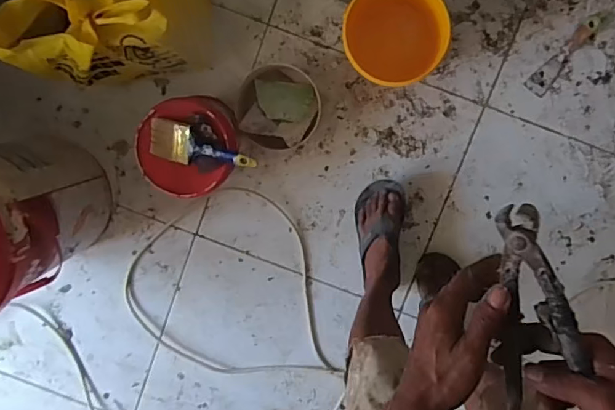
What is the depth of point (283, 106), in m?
0.979
